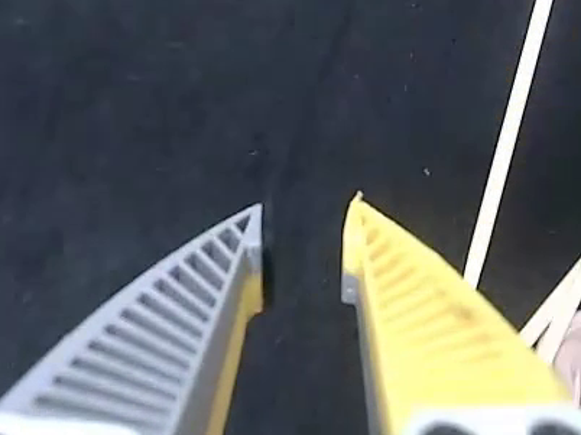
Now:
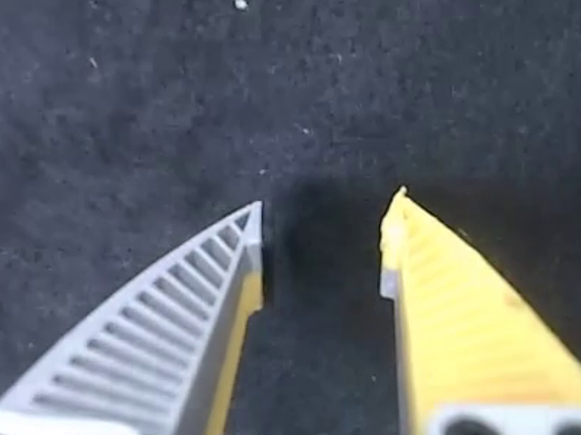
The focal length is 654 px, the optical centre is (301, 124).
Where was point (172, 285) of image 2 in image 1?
on the gripper
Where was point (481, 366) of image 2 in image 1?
moved
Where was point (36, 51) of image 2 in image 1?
out of view
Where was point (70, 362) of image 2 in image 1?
on the gripper
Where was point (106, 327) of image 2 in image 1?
on the gripper
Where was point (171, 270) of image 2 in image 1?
on the gripper
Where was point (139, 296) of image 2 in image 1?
on the gripper
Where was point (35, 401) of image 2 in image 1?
on the gripper
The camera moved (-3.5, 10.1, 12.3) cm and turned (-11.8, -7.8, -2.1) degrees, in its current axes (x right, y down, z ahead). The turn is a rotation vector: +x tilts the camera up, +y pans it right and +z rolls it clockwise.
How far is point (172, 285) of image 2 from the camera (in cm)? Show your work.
In image 1: it moves with the camera, so can't triangulate
Depth by eye ≈ 10.2 cm
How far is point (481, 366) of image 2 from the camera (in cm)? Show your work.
In image 1: it moved, so can't triangulate
Depth by eye ≈ 8.6 cm
